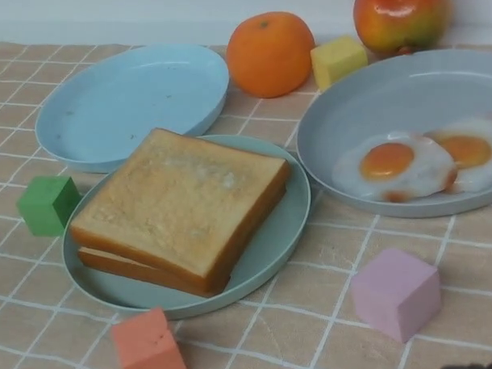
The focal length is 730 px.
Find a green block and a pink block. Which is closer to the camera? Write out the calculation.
Green block: pixel (49, 199), depth ≈ 56.4 cm
Pink block: pixel (397, 292), depth ≈ 40.4 cm
Depths: 40.4 < 56.4
Closer: pink block
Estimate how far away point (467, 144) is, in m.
0.513
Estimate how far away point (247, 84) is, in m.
0.638
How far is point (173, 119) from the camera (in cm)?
65.6
